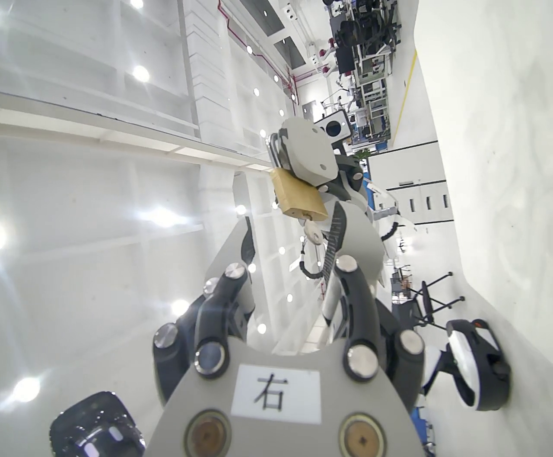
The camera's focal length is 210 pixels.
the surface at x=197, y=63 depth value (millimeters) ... 3881
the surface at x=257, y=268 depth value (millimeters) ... 5117
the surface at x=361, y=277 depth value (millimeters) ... 91
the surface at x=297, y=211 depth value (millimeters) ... 172
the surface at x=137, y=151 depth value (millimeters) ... 2845
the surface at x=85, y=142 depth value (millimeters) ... 2277
